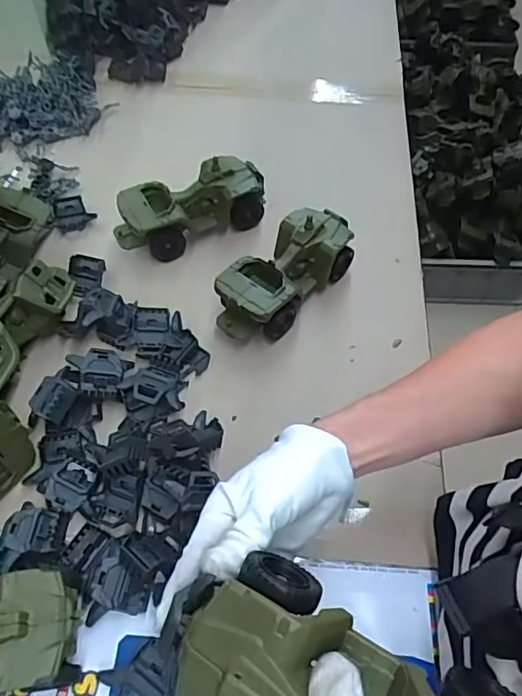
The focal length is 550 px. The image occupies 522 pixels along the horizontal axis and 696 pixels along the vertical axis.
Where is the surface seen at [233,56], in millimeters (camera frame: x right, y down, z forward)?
(-55, -576, 1080)

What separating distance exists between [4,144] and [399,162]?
0.608 meters

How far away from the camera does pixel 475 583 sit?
31.3cm

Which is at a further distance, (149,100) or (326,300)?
(149,100)

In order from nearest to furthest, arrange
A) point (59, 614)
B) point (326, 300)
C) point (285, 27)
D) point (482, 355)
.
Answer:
point (482, 355) < point (59, 614) < point (326, 300) < point (285, 27)

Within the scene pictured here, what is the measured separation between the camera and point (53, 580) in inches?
16.68

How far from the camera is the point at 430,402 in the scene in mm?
364

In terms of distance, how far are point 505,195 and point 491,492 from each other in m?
1.153

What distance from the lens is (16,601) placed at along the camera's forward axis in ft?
1.350

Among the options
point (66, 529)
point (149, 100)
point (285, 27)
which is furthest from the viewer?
point (285, 27)

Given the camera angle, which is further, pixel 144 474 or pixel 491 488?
pixel 144 474

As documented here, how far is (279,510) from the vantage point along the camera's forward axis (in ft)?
1.077

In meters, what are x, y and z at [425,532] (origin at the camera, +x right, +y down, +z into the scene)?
(0.151, 0.169, 0.503)

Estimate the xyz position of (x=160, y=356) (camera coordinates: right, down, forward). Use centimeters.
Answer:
(-10.8, 0.9, 59.1)

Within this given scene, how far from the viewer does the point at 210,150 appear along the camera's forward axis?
3.175 ft

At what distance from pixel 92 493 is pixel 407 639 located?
0.306 m

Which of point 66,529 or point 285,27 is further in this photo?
point 285,27

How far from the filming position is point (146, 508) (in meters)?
0.504

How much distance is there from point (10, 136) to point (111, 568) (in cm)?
65.3

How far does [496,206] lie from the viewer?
4.467ft

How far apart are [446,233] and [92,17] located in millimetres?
901

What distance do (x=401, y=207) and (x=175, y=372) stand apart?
52.5 cm

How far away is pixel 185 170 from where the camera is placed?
995 millimetres
